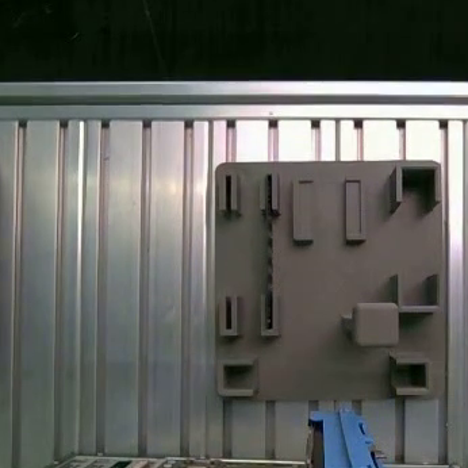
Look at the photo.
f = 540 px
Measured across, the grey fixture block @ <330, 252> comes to 0.20 metres.
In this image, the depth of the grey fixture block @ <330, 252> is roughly 0.48 metres.
